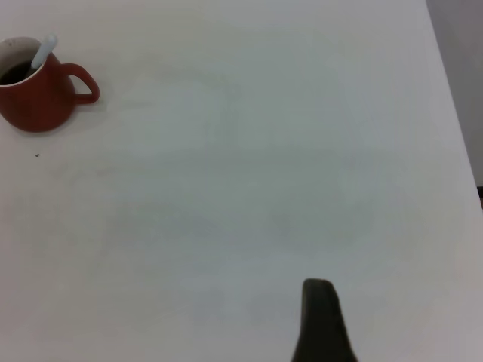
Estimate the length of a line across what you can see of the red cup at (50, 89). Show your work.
True size ≈ 11.6 cm
Edges: (50, 36), (50, 130)
Size in the image = 130 - 36 = 94 px
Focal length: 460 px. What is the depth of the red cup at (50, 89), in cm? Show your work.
Distance = focal length * true size / size in the image = 460 * 11.6 / 94 = 56.8 cm
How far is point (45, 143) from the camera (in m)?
0.581
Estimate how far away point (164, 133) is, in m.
0.586
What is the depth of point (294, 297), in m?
0.480
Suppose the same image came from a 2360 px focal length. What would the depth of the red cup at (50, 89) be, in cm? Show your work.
Distance = focal length * true size / size in the image = 2360 * 11.6 / 94 = 291.2 cm
